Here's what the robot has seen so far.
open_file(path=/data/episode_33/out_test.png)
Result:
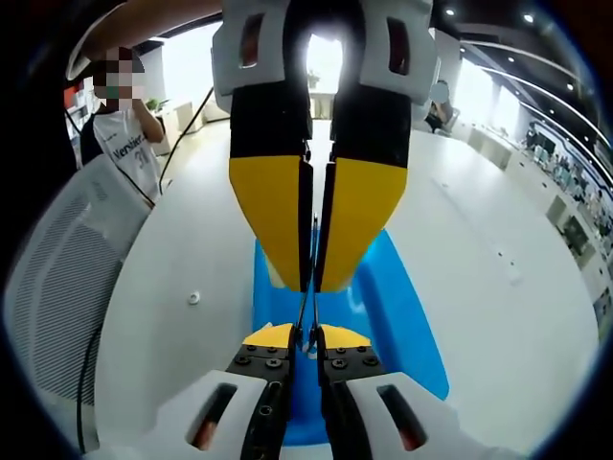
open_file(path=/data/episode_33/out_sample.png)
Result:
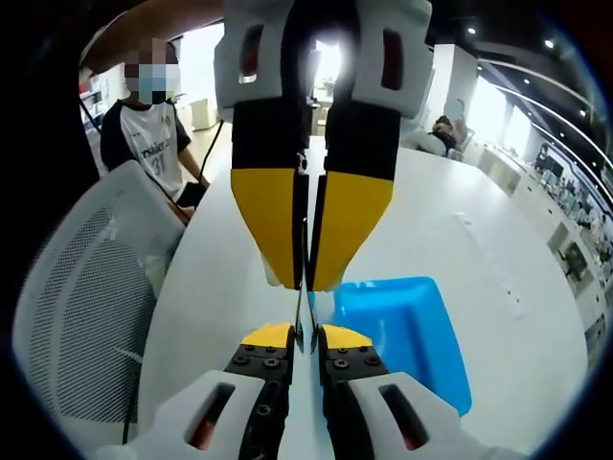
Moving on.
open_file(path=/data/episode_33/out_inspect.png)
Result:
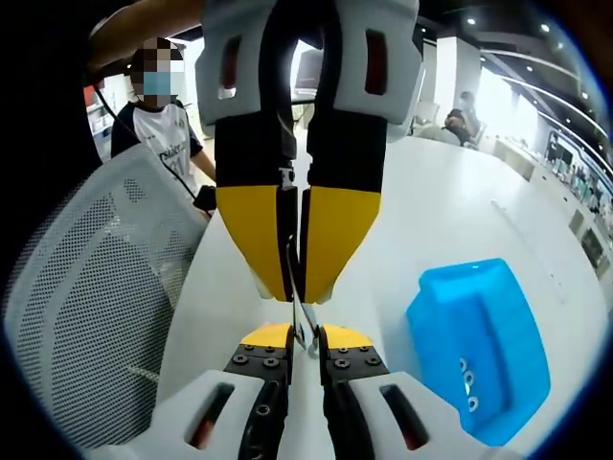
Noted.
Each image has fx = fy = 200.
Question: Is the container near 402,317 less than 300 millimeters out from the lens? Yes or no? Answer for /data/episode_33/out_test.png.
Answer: Yes.

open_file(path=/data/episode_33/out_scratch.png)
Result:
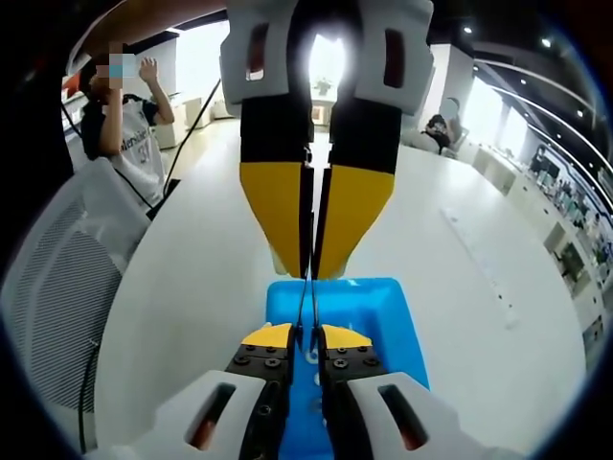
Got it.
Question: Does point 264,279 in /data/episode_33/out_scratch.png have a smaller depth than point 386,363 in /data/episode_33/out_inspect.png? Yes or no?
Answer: No.

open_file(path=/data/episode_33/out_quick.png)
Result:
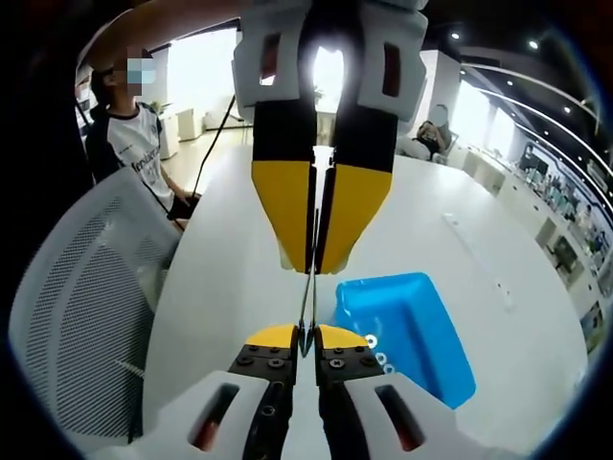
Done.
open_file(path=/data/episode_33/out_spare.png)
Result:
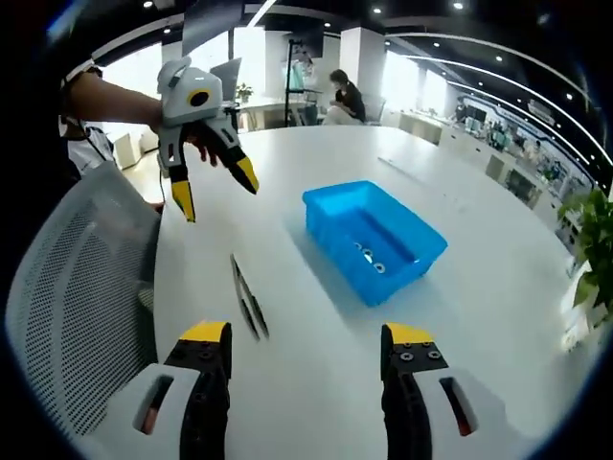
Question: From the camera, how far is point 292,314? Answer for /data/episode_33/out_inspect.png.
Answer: 171 millimeters.

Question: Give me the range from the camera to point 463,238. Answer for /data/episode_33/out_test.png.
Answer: 253 millimeters.

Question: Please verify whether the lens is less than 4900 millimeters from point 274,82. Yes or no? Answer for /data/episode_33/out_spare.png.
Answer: Yes.

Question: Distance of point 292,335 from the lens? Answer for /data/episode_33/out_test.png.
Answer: 90 millimeters.

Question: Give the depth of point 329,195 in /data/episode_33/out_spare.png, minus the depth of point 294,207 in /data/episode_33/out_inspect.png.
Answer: 206 millimeters.

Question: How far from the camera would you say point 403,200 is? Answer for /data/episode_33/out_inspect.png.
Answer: 306 millimeters.

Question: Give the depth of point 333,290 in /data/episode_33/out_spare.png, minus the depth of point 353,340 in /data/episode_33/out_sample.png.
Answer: 132 millimeters.

